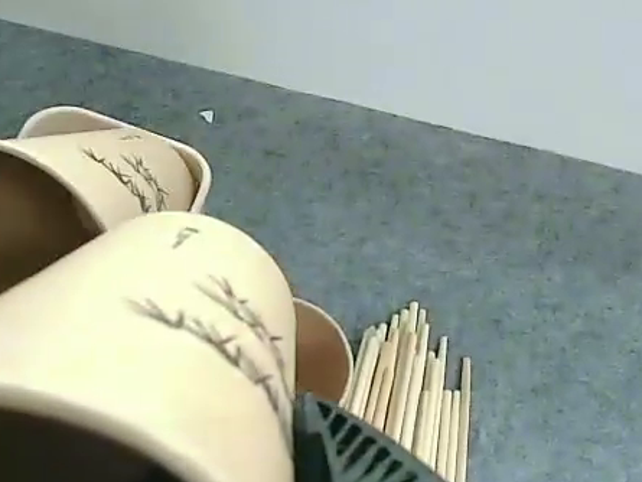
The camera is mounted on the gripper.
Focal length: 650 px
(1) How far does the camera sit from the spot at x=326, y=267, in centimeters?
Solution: Roughly 42.1 centimeters from the viewpoint.
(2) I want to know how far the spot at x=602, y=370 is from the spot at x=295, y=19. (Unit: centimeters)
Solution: 31.0 centimeters or so.
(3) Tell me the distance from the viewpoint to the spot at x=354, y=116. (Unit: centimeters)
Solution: It's about 50.1 centimeters away.
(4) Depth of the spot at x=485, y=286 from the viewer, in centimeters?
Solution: It's about 42.5 centimeters away.
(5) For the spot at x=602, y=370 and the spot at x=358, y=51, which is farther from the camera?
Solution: The farther one is the spot at x=358, y=51.
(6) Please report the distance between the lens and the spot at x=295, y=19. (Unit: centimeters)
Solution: 46.1 centimeters, roughly.
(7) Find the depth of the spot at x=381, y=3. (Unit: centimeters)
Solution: It's about 43.8 centimeters away.
